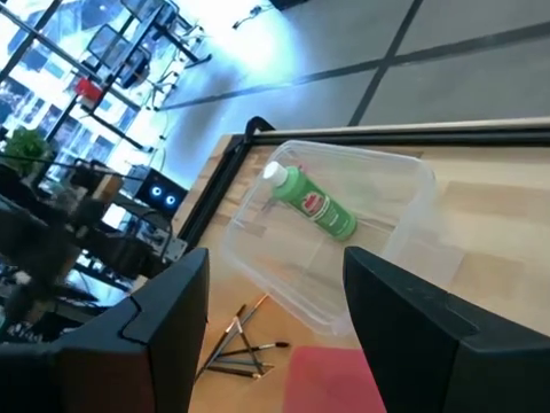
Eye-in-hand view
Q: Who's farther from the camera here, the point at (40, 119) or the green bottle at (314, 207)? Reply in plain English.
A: Between the green bottle at (314, 207) and the point at (40, 119), the one that lies farther from the camera is the point at (40, 119).
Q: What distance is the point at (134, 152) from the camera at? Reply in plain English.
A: The estimated depth of the point at (134, 152) from the camera is 451.5 cm.
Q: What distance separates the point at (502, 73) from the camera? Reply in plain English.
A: The point at (502, 73) has a depth from the camera of 159.5 cm.
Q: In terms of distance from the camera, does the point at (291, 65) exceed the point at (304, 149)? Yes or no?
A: Yes.
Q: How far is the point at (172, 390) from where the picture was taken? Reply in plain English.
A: The point at (172, 390) has a depth from the camera of 6.9 cm.
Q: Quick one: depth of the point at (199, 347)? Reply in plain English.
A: The point at (199, 347) appears at a camera distance of 9.2 cm.
